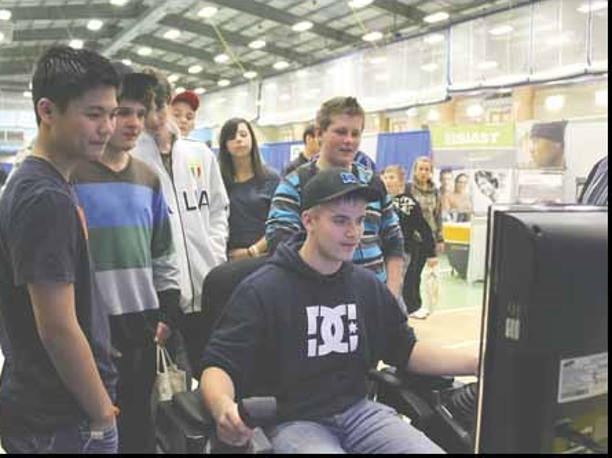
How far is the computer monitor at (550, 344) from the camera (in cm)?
70.0
